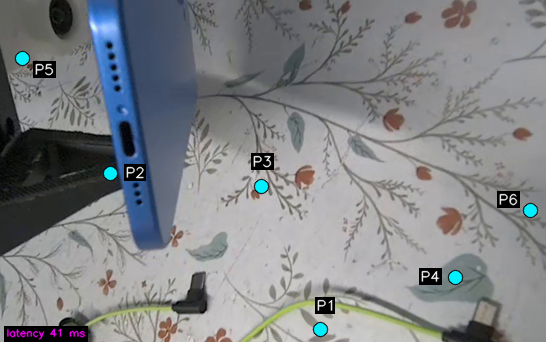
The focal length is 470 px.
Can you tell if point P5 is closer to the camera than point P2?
no
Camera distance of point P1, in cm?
21.8 cm
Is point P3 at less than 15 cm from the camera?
no
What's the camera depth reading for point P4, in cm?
19.7 cm
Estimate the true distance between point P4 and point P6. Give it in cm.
4.0 cm
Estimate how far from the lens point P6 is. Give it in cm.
19.2 cm
